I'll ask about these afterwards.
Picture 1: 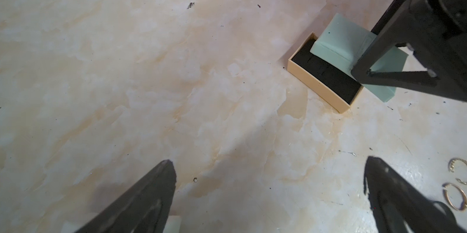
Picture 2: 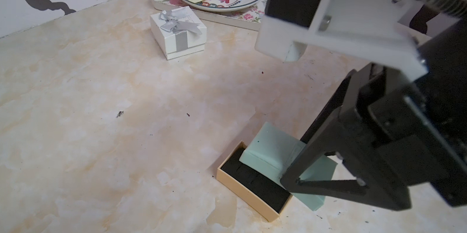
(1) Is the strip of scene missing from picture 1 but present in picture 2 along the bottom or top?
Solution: top
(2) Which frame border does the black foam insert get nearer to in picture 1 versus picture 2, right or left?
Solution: right
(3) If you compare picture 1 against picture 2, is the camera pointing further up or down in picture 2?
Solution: up
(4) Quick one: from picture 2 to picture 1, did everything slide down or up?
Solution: up
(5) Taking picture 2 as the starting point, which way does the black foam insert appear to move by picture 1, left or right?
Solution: right
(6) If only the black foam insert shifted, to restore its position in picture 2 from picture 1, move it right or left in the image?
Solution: left
